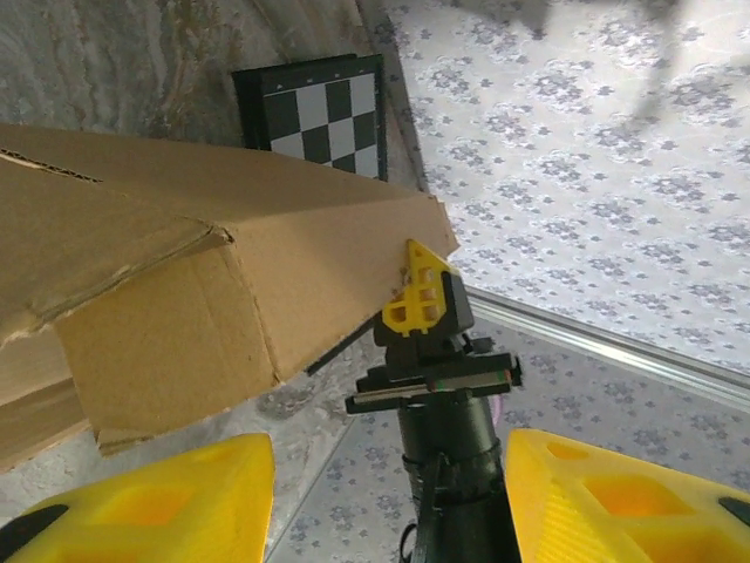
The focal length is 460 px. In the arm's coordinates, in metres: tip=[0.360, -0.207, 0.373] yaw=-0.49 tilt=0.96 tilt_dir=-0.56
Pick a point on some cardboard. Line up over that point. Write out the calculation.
Cardboard: at (193, 272)
Spot straight below the gripper: (213, 356)
Offset right in the image ~ 0.005 m (measured in the arm's xy plane; from this camera angle, the point appears left of the landing spot)
Offset up in the image ~ 0.020 m
Image right, in the arm's axes = (cos(yaw), sin(yaw)) = (cos(-0.49), sin(-0.49)) = (0.882, -0.471)
Image up, in the arm's axes = (-sin(yaw), cos(yaw)) = (0.471, 0.882)
Move = offset right * image right + offset up * image up = 0.005 * (0.882, -0.471) + 0.020 * (0.471, 0.882) = (0.014, 0.015) m
New position = tip + move = (0.360, -0.207) + (0.014, 0.015) = (0.374, -0.192) m
Distance to move = sqrt(0.014**2 + 0.015**2) = 0.021 m
Lined up before the move (within 0.02 m)? 0.021 >= 0.02, so no
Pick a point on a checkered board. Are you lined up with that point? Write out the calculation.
Checkered board: at (316, 110)
Spot straight below the gripper: (213, 356)
Offset right in the image ~ 0.313 m
Offset up in the image ~ 0.002 m
Image right, in the arm's axes = (cos(yaw), sin(yaw)) = (cos(-0.49), sin(-0.49)) = (0.882, -0.471)
Image up, in the arm's axes = (-sin(yaw), cos(yaw)) = (0.471, 0.882)
Move = offset right * image right + offset up * image up = 0.313 * (0.882, -0.471) + 0.002 * (0.471, 0.882) = (0.277, -0.146) m
New position = tip + move = (0.360, -0.207) + (0.277, -0.146) = (0.637, -0.353) m
Distance to move = sqrt(0.277**2 + (-0.146)**2) = 0.313 m
Lined up (within 0.02 m)? 0.313 >= 0.02, so no
